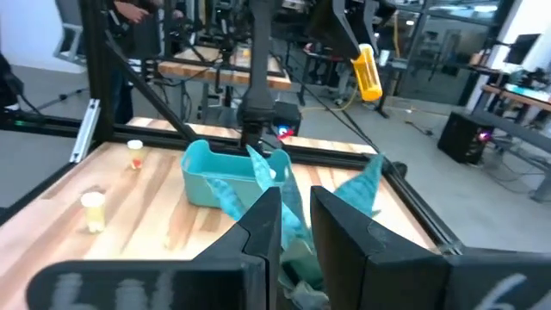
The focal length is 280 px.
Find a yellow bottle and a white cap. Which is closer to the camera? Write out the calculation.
Yellow bottle: at (364, 64), depth ≈ 32.3 cm
White cap: at (92, 199), depth ≈ 41.3 cm
Depths: 32.3 < 41.3
Closer to the camera: yellow bottle
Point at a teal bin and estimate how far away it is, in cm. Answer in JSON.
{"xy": [205, 164], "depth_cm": 60.6}
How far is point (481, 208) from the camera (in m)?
2.299
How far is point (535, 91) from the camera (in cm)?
295.0
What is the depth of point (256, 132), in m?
0.683
